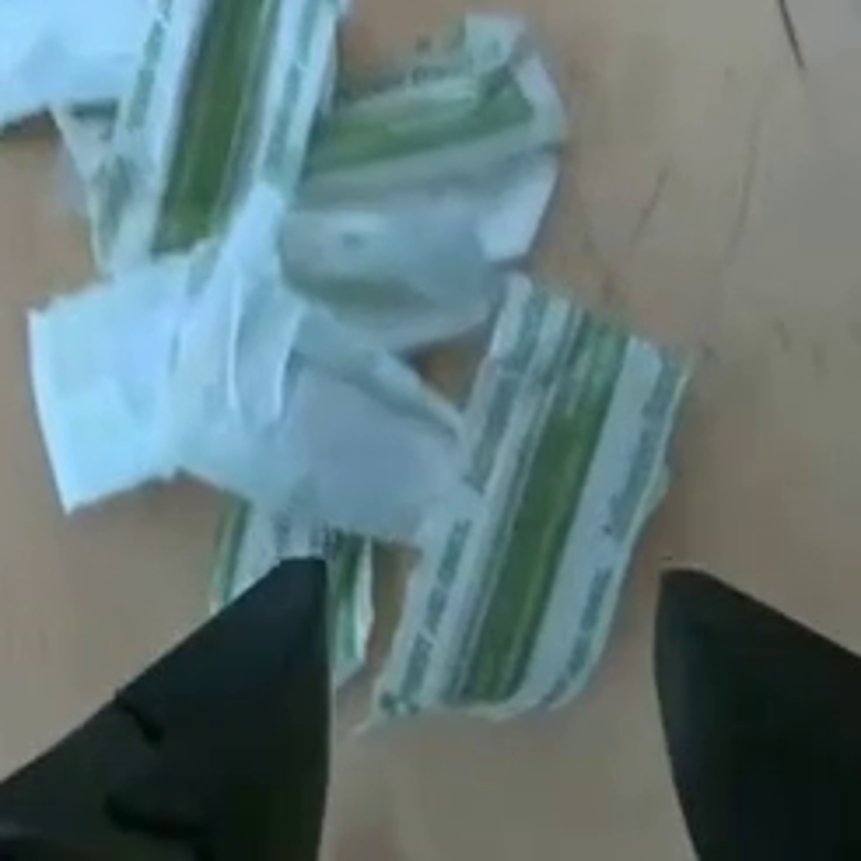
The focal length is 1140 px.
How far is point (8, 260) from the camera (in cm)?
14.2
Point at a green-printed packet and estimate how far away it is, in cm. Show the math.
Location: (575, 400)
Edges: (473, 710), (607, 323)
Span in the image = sqrt((607 - 473)**2 + (710 - 323)**2) = 410 px
Real span ~ 4.5 cm
Depth = focal length * real span / span in the image = 1140 * 4.5 / 410 = 12.5 cm
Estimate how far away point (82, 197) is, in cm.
14.1
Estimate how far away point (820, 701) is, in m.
0.08
